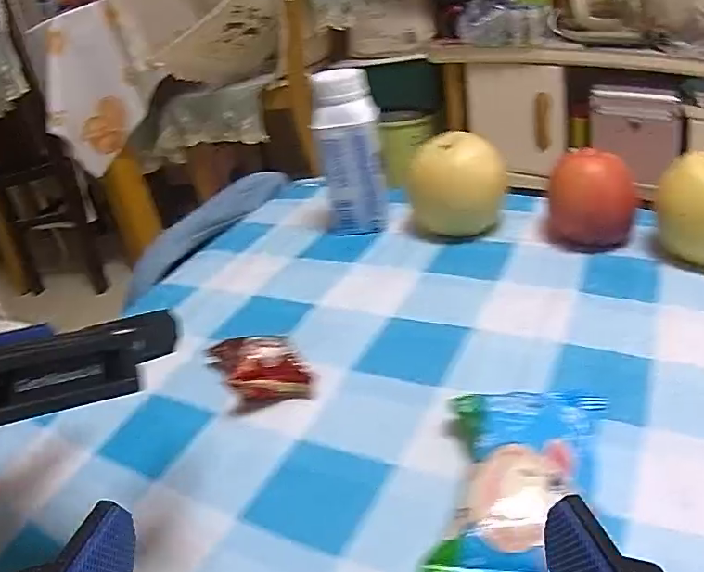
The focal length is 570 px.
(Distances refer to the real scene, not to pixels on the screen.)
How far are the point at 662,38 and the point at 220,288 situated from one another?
1.20 metres

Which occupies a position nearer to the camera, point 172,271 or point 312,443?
point 312,443

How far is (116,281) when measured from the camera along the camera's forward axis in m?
1.56

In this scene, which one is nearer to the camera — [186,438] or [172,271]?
[186,438]

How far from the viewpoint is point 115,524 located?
0.317 ft

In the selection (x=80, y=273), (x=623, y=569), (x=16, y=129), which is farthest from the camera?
(x=80, y=273)

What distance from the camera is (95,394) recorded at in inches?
6.12

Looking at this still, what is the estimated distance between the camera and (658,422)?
0.25 metres

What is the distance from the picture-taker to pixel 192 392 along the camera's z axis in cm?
33.3

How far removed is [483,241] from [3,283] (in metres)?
1.93

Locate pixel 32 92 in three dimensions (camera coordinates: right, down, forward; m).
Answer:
(-0.771, -0.497, 1.188)

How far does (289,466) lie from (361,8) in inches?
59.94

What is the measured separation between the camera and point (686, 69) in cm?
107.2

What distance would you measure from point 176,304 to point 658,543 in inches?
14.42

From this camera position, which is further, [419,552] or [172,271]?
[172,271]

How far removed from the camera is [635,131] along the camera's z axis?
1.17m

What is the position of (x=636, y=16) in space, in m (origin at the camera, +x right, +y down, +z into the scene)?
(0.689, -0.682, 1.165)

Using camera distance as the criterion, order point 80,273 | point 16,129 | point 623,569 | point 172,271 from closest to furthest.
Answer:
point 623,569 < point 172,271 < point 16,129 < point 80,273

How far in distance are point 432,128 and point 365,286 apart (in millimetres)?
1247

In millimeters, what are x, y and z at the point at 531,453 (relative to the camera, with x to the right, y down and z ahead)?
(71, 65, 210)

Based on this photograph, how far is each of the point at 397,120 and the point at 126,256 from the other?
0.91 meters

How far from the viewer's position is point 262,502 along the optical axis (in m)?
0.25

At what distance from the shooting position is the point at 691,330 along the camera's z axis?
30.2 cm
